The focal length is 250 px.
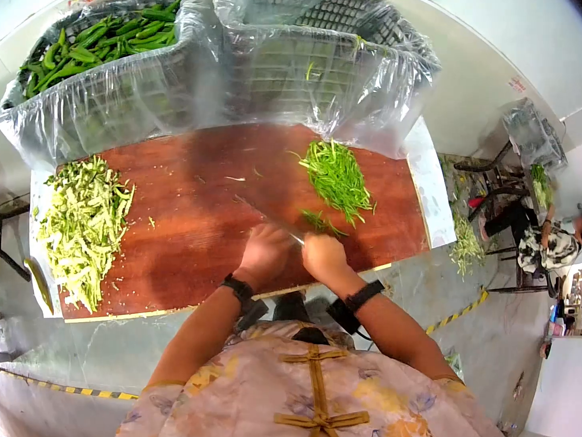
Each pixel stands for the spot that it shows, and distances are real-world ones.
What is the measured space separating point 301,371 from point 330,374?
3.6 centimetres

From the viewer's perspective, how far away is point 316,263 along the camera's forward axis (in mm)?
410

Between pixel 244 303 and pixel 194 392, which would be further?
pixel 244 303

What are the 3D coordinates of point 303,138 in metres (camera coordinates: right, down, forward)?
(0.030, -0.191, 0.565)

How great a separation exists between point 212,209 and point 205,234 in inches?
2.22

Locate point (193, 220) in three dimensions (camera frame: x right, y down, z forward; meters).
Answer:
(-0.202, 0.002, 0.479)

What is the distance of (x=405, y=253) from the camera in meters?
0.59

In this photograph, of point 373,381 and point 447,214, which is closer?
point 373,381

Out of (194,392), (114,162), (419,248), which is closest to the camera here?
(194,392)

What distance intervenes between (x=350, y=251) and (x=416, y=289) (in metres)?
1.16

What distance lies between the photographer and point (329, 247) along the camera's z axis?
1.340 ft

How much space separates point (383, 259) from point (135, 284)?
1.875ft

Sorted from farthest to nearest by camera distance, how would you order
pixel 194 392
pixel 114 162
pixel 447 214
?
pixel 447 214 > pixel 114 162 > pixel 194 392

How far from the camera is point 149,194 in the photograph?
1.524ft

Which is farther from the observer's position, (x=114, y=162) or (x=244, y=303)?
(x=114, y=162)

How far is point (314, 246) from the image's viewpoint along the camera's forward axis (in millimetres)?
414

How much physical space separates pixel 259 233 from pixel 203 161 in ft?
0.69

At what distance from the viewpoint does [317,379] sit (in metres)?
0.23

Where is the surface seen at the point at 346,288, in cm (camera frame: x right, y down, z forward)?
(9.1, 11.4, 38.4)

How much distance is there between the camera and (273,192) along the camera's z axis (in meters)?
0.54

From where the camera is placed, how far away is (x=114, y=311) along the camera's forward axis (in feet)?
1.28

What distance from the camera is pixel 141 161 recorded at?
47.2 cm

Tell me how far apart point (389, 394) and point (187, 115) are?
598mm
